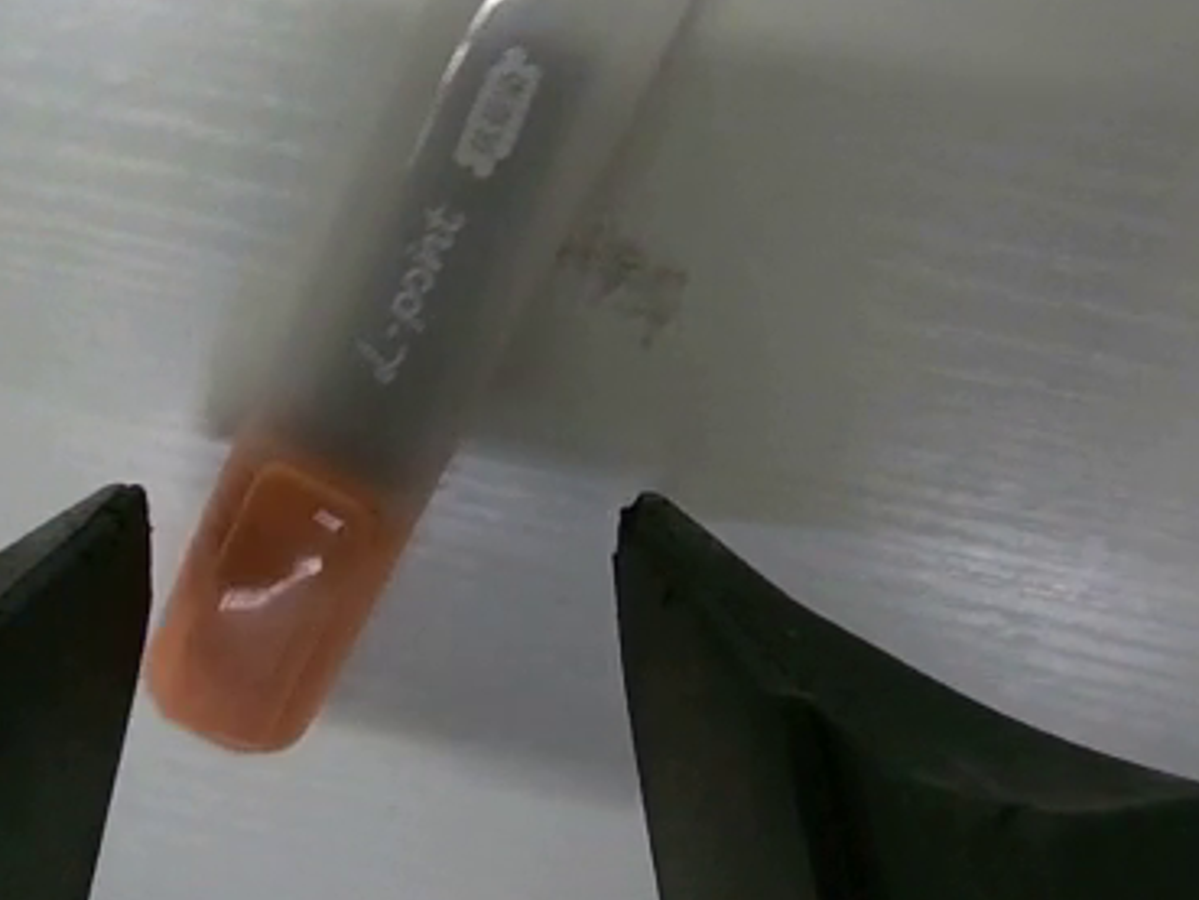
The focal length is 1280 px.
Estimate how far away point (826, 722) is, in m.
0.082
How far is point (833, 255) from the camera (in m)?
0.139
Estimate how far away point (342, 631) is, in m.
0.153
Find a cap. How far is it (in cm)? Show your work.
Pixel: (294, 547)
Opposite edges: (188, 563), (353, 646)
Span in the image = sqrt((353 - 188)^2 + (646 - 563)^2) = 185 px
True span: about 2.2 cm
Depth = focal length * true span / span in the image = 1280 * 2.2 / 185 = 15.2 cm
